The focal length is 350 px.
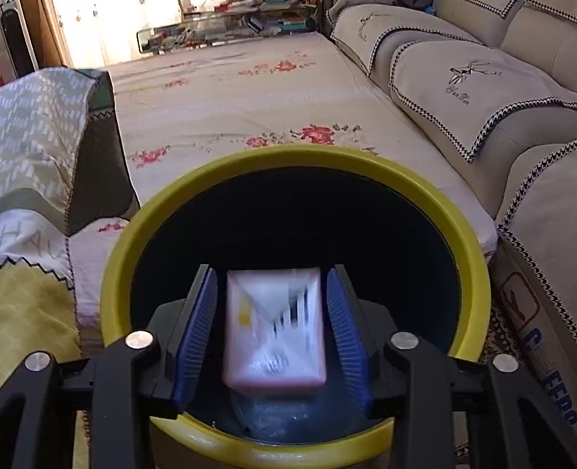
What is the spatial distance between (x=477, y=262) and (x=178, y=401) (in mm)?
181

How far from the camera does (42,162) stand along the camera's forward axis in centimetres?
21.3

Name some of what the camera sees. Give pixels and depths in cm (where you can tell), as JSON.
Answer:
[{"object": "pink carton", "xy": [274, 337]}, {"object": "beige sofa", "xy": [555, 93], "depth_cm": 74.6}, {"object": "yellow-rimmed bin", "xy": [454, 228], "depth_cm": 20.6}]

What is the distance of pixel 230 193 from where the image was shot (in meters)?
0.273

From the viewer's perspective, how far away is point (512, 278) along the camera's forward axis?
76.2 centimetres

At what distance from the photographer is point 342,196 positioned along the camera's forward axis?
0.279m

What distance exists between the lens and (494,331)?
32.24 inches

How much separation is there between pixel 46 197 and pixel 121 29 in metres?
2.674

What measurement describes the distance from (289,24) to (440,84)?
155.0 centimetres

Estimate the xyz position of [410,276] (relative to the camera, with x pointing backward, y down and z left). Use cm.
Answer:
(-25.7, 3.5, -9.5)

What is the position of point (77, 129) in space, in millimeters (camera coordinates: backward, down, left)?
(-310, -108, 227)

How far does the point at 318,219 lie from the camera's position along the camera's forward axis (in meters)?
0.299

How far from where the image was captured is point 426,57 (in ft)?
3.286

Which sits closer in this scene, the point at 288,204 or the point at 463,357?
the point at 463,357

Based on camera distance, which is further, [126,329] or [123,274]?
[123,274]

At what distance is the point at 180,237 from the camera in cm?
25.3

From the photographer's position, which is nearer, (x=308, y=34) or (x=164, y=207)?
(x=164, y=207)

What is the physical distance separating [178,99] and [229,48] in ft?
2.473
